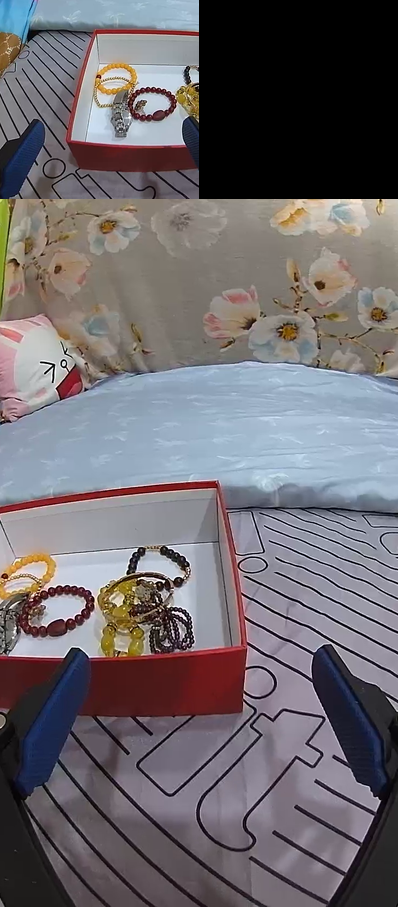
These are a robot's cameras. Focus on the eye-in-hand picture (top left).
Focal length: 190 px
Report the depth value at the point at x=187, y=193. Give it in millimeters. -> It's 171 millimeters away.
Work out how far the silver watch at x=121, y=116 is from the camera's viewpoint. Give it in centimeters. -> Looks like 23.1 centimeters.
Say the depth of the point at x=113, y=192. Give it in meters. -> 0.183 meters or so.
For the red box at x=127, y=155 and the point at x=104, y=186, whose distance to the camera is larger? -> That would be the point at x=104, y=186.
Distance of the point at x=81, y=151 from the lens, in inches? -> That's 6.4 inches.
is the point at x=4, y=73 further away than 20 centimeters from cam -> yes
